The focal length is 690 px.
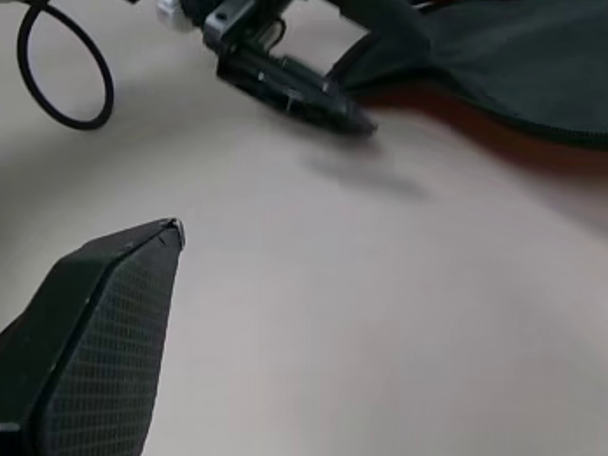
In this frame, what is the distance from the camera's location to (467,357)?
0.869 feet

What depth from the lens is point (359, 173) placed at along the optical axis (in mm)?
351

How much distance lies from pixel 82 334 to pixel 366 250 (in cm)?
24.7

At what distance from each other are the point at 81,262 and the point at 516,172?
0.294 m

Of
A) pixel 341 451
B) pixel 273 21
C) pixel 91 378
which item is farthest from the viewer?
pixel 273 21

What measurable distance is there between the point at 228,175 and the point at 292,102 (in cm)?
5.5

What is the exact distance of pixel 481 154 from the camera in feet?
1.163

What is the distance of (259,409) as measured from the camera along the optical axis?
0.255 m

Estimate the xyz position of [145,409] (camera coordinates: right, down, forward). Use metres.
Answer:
(-0.020, 0.023, 0.091)

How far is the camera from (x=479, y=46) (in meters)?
0.367

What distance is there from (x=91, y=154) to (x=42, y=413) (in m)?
0.326

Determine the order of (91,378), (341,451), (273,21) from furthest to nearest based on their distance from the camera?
(273,21) > (341,451) > (91,378)

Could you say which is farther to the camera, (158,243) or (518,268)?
(518,268)

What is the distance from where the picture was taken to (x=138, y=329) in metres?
0.086

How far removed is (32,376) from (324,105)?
27.2cm

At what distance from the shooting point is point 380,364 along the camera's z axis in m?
0.265

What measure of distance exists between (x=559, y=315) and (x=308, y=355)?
0.102m

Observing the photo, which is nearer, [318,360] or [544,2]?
[318,360]

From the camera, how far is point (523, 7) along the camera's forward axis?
0.400m

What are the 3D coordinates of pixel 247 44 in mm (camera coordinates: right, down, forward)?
(-27, -88, 326)

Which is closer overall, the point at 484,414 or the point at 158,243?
the point at 158,243

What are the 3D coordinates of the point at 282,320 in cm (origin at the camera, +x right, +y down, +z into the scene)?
(-0.9, 3.7, 28.4)

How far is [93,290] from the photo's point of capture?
0.245ft
